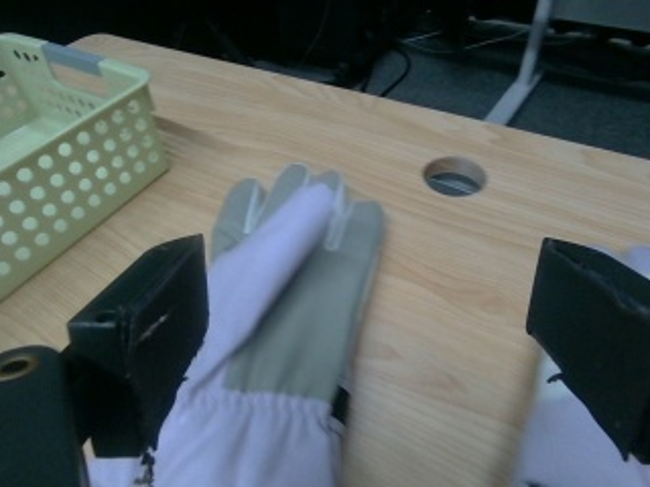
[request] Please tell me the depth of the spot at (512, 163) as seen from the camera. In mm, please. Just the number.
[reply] 357
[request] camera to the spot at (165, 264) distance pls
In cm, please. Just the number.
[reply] 7.8
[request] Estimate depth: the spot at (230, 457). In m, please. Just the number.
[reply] 0.189
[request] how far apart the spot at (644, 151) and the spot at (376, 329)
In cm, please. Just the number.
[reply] 141.2
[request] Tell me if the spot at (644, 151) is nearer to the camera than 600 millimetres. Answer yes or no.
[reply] No.
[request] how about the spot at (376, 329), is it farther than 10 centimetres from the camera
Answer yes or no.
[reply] Yes.
